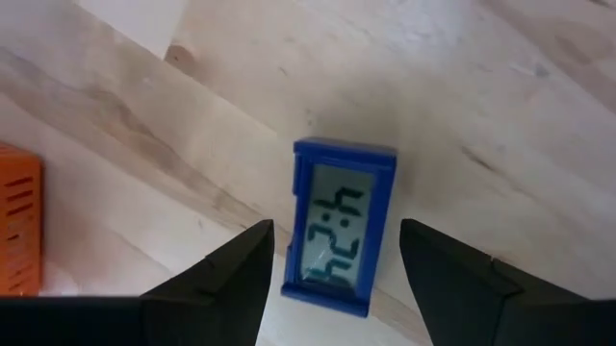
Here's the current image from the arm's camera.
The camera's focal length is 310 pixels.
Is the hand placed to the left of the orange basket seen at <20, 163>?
no

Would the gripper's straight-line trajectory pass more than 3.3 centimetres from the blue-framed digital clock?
no

